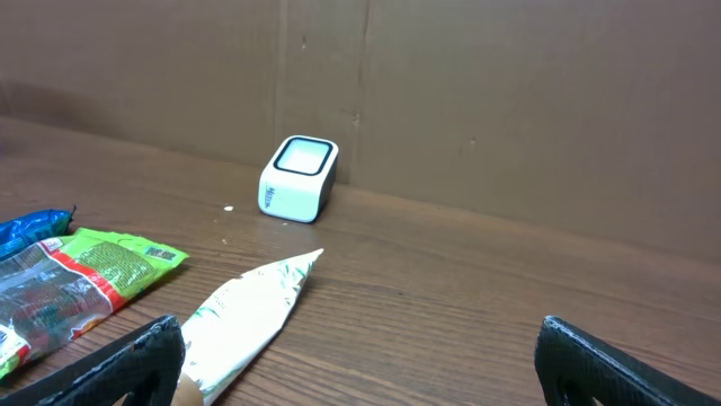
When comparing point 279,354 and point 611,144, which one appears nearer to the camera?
point 279,354

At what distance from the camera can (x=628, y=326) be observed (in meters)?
0.40

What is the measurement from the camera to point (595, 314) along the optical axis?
0.41 metres

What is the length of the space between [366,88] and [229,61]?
252 millimetres

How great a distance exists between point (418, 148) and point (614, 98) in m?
0.29

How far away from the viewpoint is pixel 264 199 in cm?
51.8

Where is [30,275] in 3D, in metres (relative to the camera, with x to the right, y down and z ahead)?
(-0.279, 0.064, 0.310)

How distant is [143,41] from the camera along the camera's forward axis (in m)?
0.67

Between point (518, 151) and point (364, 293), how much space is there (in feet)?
1.16

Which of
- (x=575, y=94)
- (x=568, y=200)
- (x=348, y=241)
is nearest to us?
(x=348, y=241)

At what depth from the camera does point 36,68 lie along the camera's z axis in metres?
0.75

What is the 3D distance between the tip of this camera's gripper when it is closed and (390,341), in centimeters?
26.5

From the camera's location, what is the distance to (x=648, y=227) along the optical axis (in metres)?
0.57

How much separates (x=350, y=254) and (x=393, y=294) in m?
0.09

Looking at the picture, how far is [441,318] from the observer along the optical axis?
37.6cm

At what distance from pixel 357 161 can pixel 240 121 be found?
232 mm

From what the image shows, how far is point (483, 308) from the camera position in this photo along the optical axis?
0.40 metres

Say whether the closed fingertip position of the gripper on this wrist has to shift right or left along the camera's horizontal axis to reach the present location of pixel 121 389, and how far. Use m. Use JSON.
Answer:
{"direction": "left", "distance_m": 0.047}

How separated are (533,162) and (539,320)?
27.8cm

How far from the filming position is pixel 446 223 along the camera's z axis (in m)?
0.57

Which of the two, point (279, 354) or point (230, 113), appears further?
point (230, 113)

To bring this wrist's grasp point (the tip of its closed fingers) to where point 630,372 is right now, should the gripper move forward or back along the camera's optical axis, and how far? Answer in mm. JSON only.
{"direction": "back", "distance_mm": 31}

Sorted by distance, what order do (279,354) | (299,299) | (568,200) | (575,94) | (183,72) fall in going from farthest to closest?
(183,72), (568,200), (575,94), (299,299), (279,354)

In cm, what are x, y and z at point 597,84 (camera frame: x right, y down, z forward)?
(34.4, -16.8, 51.8)

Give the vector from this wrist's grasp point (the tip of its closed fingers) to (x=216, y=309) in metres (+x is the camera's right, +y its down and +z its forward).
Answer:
(-0.113, 0.052, 0.198)

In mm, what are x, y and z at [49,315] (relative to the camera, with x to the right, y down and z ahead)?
(-244, 90, 287)

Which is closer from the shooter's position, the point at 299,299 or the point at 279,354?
the point at 279,354
